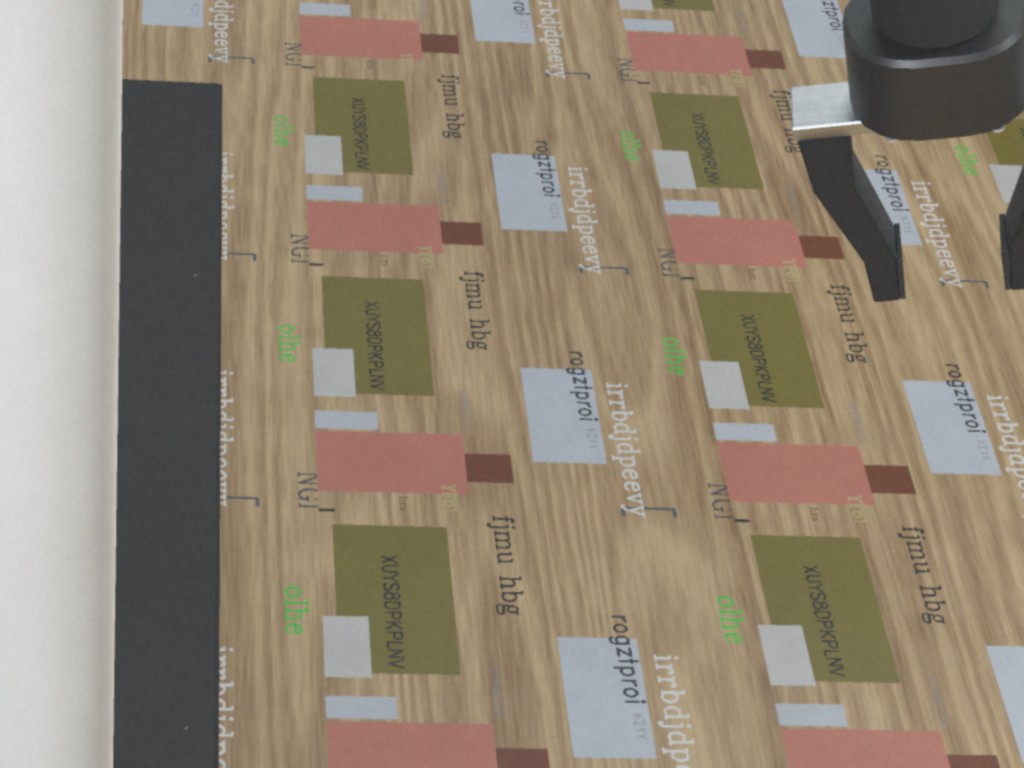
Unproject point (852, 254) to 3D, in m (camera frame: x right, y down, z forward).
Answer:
(0.329, -0.125, 2.622)

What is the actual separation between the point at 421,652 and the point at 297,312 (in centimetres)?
45.1

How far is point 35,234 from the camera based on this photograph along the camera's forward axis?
0.58m

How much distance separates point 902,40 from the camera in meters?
0.86

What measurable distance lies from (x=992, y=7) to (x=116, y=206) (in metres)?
0.36

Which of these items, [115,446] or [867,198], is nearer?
[115,446]

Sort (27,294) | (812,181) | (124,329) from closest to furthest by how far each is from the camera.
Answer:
1. (27,294)
2. (812,181)
3. (124,329)

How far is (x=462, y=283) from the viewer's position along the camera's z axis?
2517mm

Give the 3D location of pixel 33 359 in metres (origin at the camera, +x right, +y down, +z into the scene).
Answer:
(-0.105, -0.005, 0.598)

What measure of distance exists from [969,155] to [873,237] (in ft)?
6.21

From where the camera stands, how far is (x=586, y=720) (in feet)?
6.82

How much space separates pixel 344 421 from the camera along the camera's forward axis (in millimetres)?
2337

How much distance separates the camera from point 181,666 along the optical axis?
1.08 m

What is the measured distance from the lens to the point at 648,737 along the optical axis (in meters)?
2.07

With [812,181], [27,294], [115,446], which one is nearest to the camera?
[27,294]

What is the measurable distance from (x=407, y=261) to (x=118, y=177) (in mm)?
1945

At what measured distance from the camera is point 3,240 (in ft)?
1.90

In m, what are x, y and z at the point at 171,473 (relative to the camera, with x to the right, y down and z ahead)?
(-0.147, 0.039, 1.176)

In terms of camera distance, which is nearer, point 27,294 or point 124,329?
point 27,294

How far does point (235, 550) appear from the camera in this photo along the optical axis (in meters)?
2.19

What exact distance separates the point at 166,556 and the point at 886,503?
4.197 ft

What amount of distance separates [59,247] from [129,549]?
1.851 ft

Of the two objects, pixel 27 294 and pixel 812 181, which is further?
pixel 812 181
